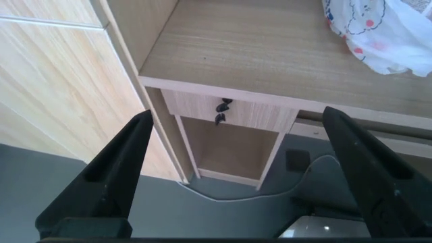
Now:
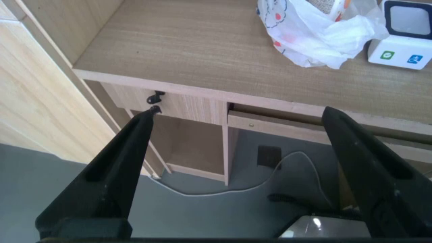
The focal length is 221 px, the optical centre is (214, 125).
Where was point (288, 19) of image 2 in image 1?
[384, 26]
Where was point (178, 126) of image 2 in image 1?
[207, 130]
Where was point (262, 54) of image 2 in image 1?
[335, 61]
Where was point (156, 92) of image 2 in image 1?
[223, 99]
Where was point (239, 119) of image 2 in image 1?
[303, 127]
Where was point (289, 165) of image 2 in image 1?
[319, 168]
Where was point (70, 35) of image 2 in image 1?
[138, 41]
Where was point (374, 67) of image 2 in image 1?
out of view
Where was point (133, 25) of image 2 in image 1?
[192, 30]
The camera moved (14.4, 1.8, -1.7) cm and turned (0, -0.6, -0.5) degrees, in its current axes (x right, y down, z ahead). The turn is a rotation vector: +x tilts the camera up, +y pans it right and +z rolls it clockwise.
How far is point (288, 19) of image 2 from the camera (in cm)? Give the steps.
Match in image 1: (384, 26)
Lens distortion: small
Without the rotation = (384, 26) rotated by (0, 0.6, 0.5) degrees = (389, 27)
Shift in x = 389 - 288 = 101 px
Pixels from centre = 389 - 214 = 175 px
Depth = (focal length * move right - pixels from centre * move ahead) / shift = (221 * 14.4 - 175 * (-1.7)) / 101 = (3182.4 - (-297.5)) / 101 = 3479.9 / 101 = 34.5 cm
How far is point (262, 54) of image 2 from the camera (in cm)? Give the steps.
Match in image 1: (335, 61)
Lens distortion: small
Without the rotation = (335, 61) rotated by (0, 0.6, 0.5) degrees = (339, 62)
Shift in x = 339 - 262 = 77 px
Pixels from centre = 339 - 214 = 125 px
Depth = (focal length * move right - pixels from centre * move ahead) / shift = (221 * 14.4 - 125 * (-1.7)) / 77 = (3182.4 - (-212.5)) / 77 = 3394.9 / 77 = 44.1 cm
